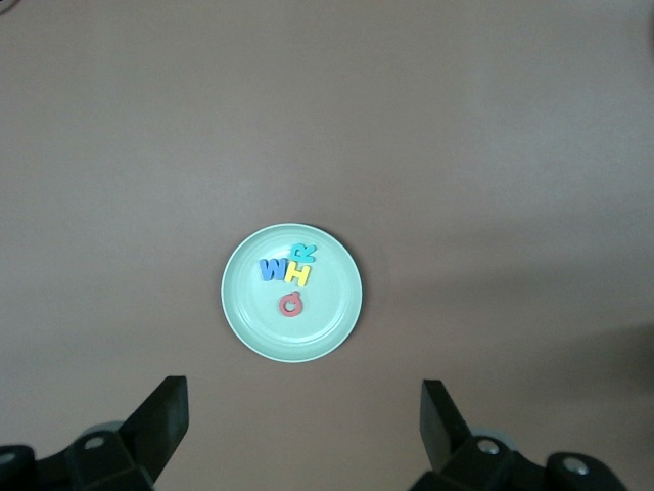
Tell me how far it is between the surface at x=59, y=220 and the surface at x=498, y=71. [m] 0.674
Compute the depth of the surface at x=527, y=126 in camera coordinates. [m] 0.552
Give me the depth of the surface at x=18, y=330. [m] 0.610
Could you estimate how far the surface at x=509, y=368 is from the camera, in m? 0.587
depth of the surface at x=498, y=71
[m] 0.547
